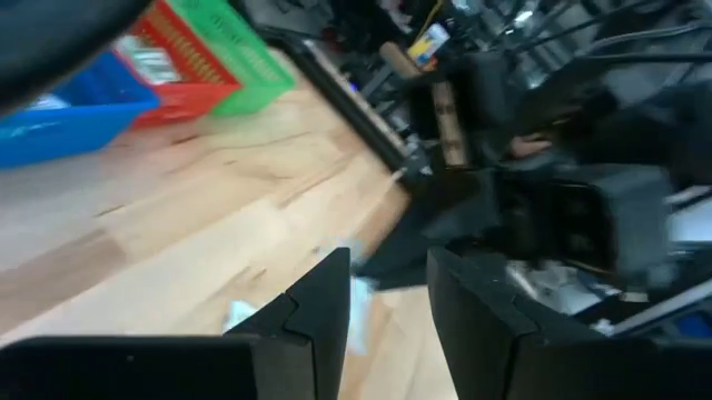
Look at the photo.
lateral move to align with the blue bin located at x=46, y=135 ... left: 178 millimeters
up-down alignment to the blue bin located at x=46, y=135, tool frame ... up: 25 millimeters
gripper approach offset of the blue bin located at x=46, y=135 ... 95 millimeters
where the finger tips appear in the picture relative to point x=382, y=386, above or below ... above
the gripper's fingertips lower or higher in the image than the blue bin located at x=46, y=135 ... lower
